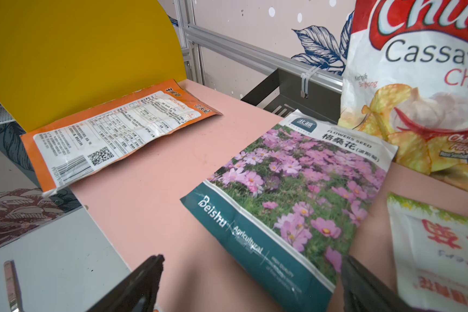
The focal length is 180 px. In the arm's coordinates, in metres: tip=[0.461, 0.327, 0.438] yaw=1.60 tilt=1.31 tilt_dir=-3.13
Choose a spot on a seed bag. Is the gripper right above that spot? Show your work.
Seed bag: pixel (283, 205)
Going straight down, the gripper lands at: (247, 274)
Offset right in the picture: about 0.023 m
Offset up in the picture: about 0.038 m
Picture right, in the arm's axes = (cos(yaw), sin(yaw)) = (cos(1.60), sin(1.60)) = (-0.029, 1.000)
Picture up, in the arm's axes = (-sin(yaw), cos(yaw)) = (-1.000, -0.029)
Move = offset right * picture right + offset up * picture up = 0.023 * (-0.029, 1.000) + 0.038 * (-1.000, -0.029) = (-0.039, 0.022) m
Goal = tip + move = (0.461, 0.327) + (-0.039, 0.022) = (0.422, 0.349) m
Length of the move = sqrt((-0.039)^2 + 0.022^2) = 0.045 m
Lined up (within 0.02 m)? 0.045 >= 0.02, so no
